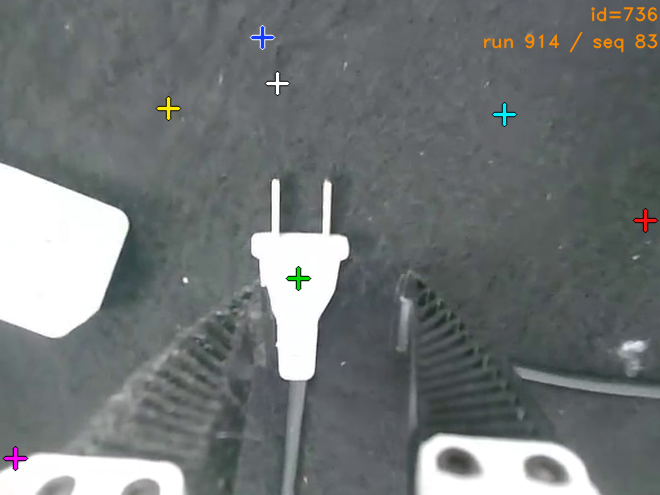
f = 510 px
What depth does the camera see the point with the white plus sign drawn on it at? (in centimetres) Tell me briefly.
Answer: Estimated at 12.4 cm.
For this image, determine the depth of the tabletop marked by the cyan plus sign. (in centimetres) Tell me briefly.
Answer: About 13.0 cm.
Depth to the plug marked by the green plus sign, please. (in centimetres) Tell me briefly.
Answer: Around 12.1 cm.
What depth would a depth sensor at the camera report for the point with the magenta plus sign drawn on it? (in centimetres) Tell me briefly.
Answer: About 14.5 cm from the camera.
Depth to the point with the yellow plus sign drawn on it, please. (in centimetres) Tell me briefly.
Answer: Depth: 12.4 cm.
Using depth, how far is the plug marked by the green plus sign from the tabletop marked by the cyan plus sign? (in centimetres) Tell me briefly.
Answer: That's roughly 6.6 cm.
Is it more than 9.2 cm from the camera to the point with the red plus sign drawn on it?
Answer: Yes
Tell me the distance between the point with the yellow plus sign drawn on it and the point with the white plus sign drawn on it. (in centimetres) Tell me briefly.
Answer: Roughly 2.7 cm.
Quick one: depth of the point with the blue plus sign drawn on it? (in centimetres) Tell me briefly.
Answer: It's about 12.1 cm away.
